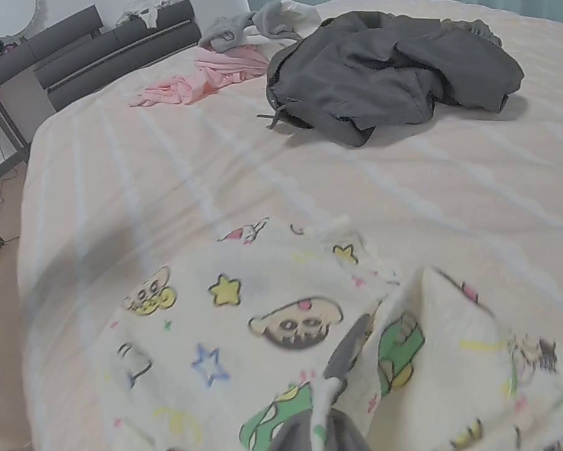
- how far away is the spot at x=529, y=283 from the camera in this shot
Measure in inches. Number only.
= 7.3
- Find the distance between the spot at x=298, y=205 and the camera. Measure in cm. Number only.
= 30.3
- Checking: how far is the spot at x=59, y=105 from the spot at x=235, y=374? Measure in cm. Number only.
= 239.9
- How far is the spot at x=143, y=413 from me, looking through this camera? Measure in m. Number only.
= 0.158
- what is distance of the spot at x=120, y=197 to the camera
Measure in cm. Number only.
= 40.1
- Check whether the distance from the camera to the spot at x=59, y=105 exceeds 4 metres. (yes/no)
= No
